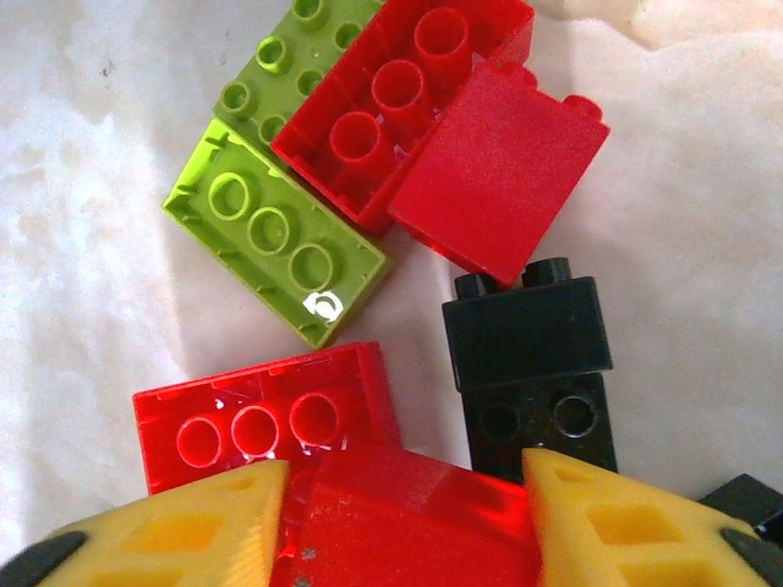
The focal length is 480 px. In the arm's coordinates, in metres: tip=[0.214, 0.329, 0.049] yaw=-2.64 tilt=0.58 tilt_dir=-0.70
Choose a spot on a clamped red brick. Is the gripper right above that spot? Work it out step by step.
Clamped red brick: pixel (404, 520)
Spot straight below the gripper: (394, 480)
Offset right in the picture ~ 0.006 m
Offset up in the picture ~ 0.000 m
Picture right, in the arm's axes = (cos(yaw), sin(yaw)) = (cos(-2.64), sin(-2.64)) = (-0.877, -0.481)
Picture up, in the arm's axes = (-sin(yaw), cos(yaw)) = (0.481, -0.877)
Move = offset right * picture right + offset up * picture up = 0.006 * (-0.877, -0.481) + 0.000 * (0.481, -0.877) = (-0.005, -0.003) m
New position = tip + move = (0.214, 0.329) + (-0.005, -0.003) = (0.209, 0.326) m
Distance to move = sqrt((-0.005)**2 + (-0.003)**2) = 0.006 m
Lined up (within 0.02 m)? 0.006 < 0.02, so yes
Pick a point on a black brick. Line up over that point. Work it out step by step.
Black brick: pixel (526, 335)
Spot straight below the gripper: (394, 480)
Offset right in the picture ~ 0.026 m
Offset up in the picture ~ 0.028 m
Picture right, in the arm's axes = (cos(yaw), sin(yaw)) = (cos(-2.64), sin(-2.64)) = (-0.877, -0.481)
Picture up, in the arm's axes = (-sin(yaw), cos(yaw)) = (0.481, -0.877)
Move = offset right * picture right + offset up * picture up = 0.026 * (-0.877, -0.481) + 0.028 * (0.481, -0.877) = (-0.009, -0.037) m
New position = tip + move = (0.214, 0.329) + (-0.009, -0.037) = (0.205, 0.292) m
Distance to move = sqrt((-0.009)**2 + (-0.037)**2) = 0.038 m
Lined up to begin with (within 0.02 m)? 0.038 >= 0.02, so no
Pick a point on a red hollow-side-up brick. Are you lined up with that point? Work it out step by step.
Red hollow-side-up brick: pixel (392, 97)
Spot straight below the gripper: (394, 480)
Offset right in the picture ~ -0.004 m
Offset up in the picture ~ 0.087 m
Picture right, in the arm's axes = (cos(yaw), sin(yaw)) = (cos(-2.64), sin(-2.64)) = (-0.877, -0.481)
Picture up, in the arm's axes = (-sin(yaw), cos(yaw)) = (0.481, -0.877)
Move = offset right * picture right + offset up * picture up = -0.004 * (-0.877, -0.481) + 0.087 * (0.481, -0.877) = (0.045, -0.074) m
New position = tip + move = (0.214, 0.329) + (0.045, -0.074) = (0.259, 0.255) m
Distance to move = sqrt(0.045**2 + (-0.074)**2) = 0.087 m
Lined up (within 0.02 m)? 0.087 >= 0.02, so no
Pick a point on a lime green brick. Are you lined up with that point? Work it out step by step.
Lime green brick: pixel (275, 234)
Spot straight below the gripper: (394, 480)
Offset right in the picture ~ -0.039 m
Offset up in the picture ~ 0.056 m
Picture right, in the arm's axes = (cos(yaw), sin(yaw)) = (cos(-2.64), sin(-2.64)) = (-0.877, -0.481)
Picture up, in the arm's axes = (-sin(yaw), cos(yaw)) = (0.481, -0.877)
Move = offset right * picture right + offset up * picture up = -0.039 * (-0.877, -0.481) + 0.056 * (0.481, -0.877) = (0.061, -0.030) m
New position = tip + move = (0.214, 0.329) + (0.061, -0.030) = (0.275, 0.299) m
Distance to move = sqrt(0.061**2 + (-0.030)**2) = 0.068 m
Lined up (within 0.02 m)? 0.068 >= 0.02, so no
